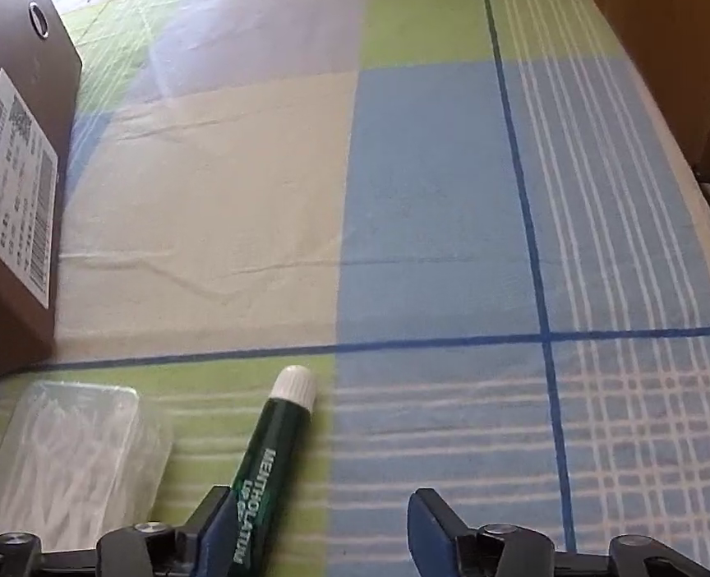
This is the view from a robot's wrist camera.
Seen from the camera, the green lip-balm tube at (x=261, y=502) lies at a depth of 18.2 cm.
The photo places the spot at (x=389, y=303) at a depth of 23.3 cm.
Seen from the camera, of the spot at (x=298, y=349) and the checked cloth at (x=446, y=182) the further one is the checked cloth at (x=446, y=182).
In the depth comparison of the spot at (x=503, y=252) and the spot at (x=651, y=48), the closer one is the spot at (x=503, y=252).
